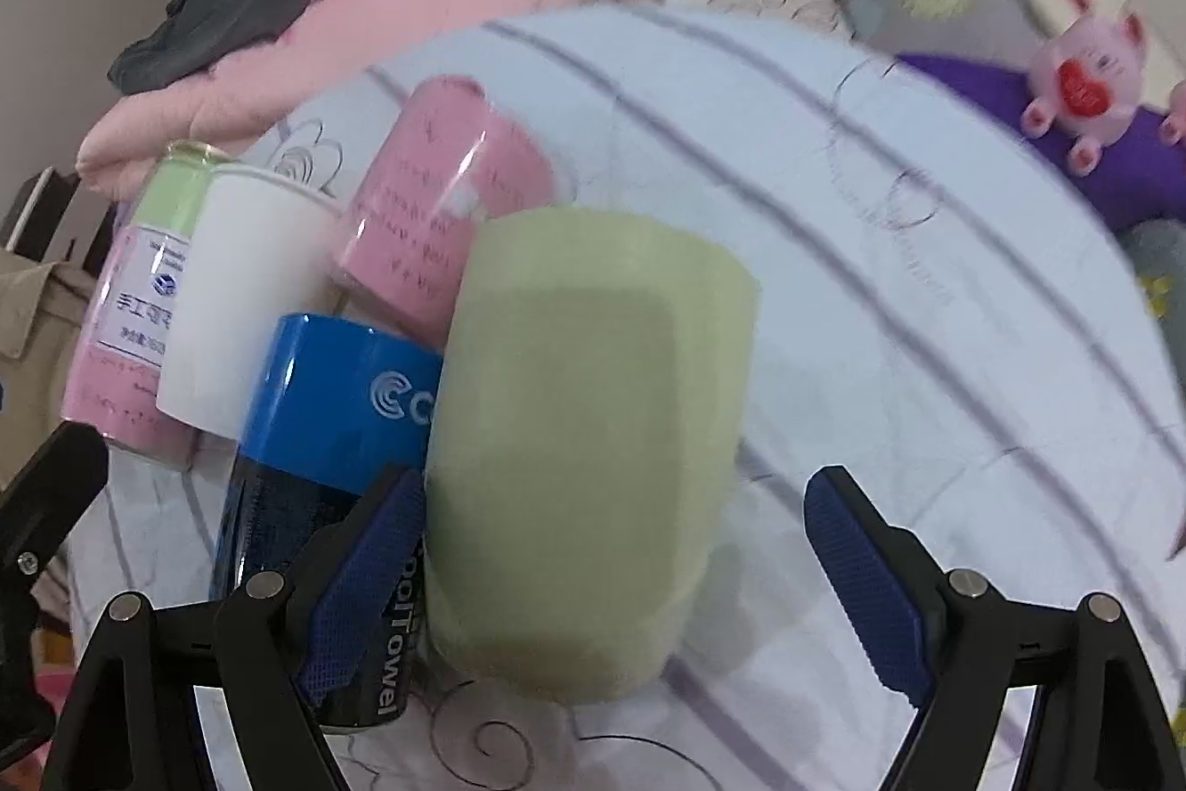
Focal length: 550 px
The pale green cup is approximately 7.1 cm in width.
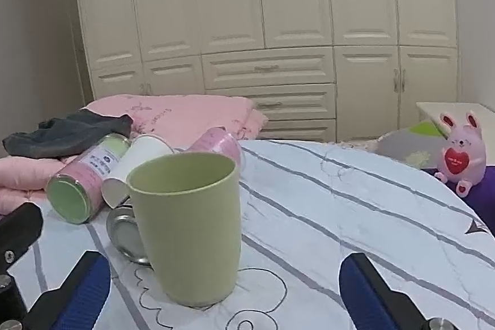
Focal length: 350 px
The upright green cup is approximately 7.1 cm in width.
